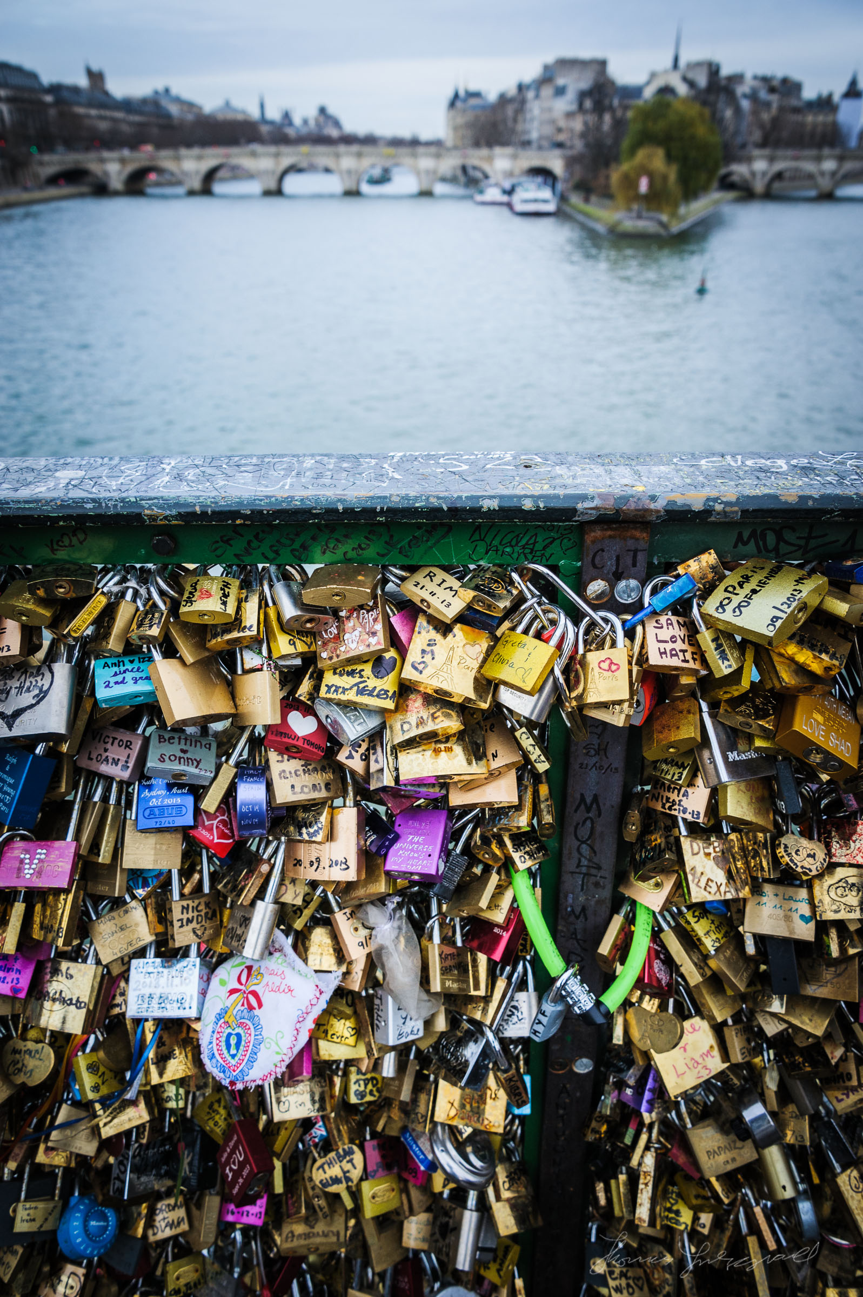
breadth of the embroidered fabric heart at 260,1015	3 in
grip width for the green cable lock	4 in
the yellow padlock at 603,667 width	1 in
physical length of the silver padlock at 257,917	3 in
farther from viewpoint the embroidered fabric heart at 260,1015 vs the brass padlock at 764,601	The embroidered fabric heart
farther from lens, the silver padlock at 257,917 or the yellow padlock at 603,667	The silver padlock
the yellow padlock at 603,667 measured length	2 in
